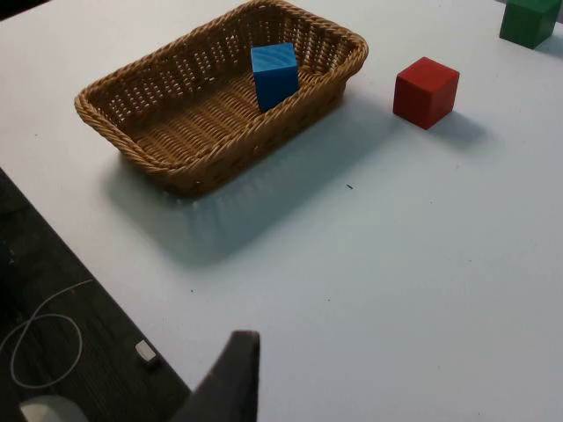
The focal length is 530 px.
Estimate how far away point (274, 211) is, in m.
0.537
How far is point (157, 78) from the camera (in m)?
0.634
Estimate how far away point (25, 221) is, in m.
1.686
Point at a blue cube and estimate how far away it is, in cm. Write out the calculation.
Location: (275, 76)
Edge pixels: (254, 80), (298, 73)
Apparent size = sqrt((298 - 254)**2 + (80 - 73)**2) = 45 px
Actual size ~ 4.9 cm
Distance from the camera = focal length * actual size / apparent size = 530 * 4.9 / 45 = 57.7 cm
